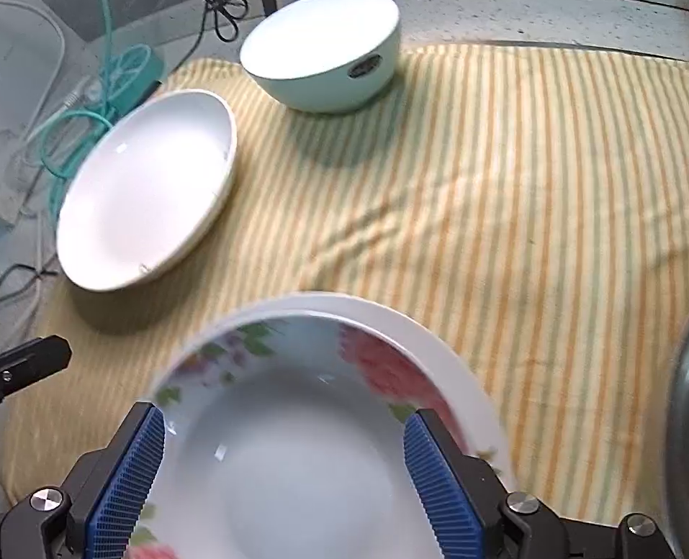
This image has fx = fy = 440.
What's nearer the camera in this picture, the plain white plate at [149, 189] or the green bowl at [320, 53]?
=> The green bowl
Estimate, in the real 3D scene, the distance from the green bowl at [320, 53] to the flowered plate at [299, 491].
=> Roughly 0.241 metres
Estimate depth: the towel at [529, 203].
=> Roughly 0.218 metres
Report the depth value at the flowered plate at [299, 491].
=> Roughly 0.193 metres
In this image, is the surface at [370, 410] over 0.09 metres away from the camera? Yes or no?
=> Yes
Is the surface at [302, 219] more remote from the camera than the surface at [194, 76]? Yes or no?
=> No
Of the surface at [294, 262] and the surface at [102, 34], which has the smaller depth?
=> The surface at [294, 262]
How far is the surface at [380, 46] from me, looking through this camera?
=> Roughly 0.223 metres
